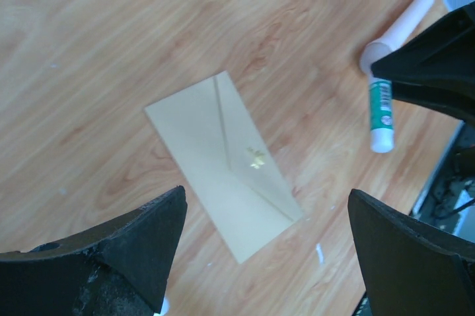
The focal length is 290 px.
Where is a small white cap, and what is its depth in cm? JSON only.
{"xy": [382, 134], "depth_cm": 23.6}
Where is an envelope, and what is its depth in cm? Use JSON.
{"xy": [201, 119], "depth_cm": 34.2}
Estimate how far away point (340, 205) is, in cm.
43.4
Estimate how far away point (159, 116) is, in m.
0.322
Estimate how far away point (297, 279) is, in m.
0.396
